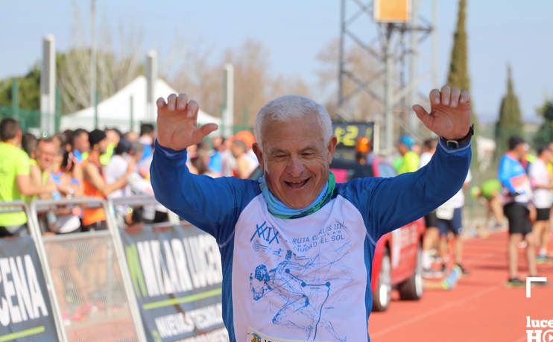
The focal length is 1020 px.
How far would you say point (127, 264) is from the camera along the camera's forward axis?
8.49 meters

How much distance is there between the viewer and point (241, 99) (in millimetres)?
65304

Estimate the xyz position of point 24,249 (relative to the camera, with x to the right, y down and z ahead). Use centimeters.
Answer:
(-178, 56, 720)

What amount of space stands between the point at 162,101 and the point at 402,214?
0.97m

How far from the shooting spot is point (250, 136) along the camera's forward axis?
19015mm

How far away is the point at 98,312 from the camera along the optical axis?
26.4 feet

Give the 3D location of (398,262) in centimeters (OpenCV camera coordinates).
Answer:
(153, 115, 1279)

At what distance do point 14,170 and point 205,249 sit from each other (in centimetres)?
191

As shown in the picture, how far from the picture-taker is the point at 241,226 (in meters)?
3.71

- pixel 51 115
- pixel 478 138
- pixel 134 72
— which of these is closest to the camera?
pixel 51 115

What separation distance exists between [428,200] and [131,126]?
16.1 m

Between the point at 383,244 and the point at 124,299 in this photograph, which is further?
the point at 383,244

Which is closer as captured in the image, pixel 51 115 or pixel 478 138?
pixel 51 115

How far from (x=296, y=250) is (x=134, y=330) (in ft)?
16.6

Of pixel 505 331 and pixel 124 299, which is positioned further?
pixel 505 331

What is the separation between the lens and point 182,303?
9059 mm

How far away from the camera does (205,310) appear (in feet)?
31.1

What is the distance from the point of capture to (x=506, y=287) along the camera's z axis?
596 inches

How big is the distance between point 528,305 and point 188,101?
10.5m

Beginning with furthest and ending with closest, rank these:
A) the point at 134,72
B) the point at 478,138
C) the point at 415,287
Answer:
the point at 134,72, the point at 478,138, the point at 415,287

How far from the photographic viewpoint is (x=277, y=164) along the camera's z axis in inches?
143

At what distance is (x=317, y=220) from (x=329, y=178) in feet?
0.64

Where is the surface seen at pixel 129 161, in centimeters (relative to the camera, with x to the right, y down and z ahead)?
(-167, -11, 1155)
